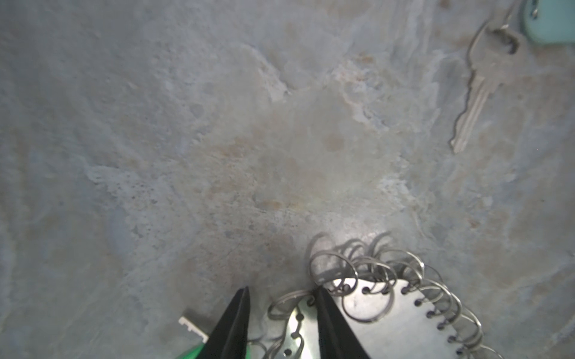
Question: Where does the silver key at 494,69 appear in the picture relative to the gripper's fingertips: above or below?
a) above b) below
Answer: a) above

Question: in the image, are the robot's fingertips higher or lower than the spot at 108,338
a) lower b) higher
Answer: b) higher

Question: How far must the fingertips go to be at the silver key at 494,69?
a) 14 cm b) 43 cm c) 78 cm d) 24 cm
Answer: a) 14 cm

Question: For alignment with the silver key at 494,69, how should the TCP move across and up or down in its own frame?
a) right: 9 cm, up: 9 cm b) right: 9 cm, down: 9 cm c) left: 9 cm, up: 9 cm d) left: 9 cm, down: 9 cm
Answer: a) right: 9 cm, up: 9 cm

